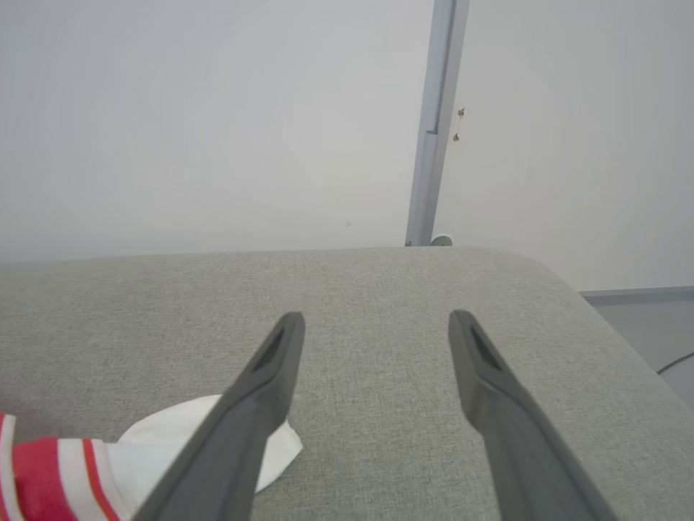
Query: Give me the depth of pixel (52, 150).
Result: 45.0 centimeters
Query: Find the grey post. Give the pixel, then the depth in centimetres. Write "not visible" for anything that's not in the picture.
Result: (437, 123), 53.9 centimeters
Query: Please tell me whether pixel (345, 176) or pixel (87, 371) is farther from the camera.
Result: Pixel (345, 176)
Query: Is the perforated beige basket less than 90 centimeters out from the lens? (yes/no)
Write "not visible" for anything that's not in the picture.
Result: not visible
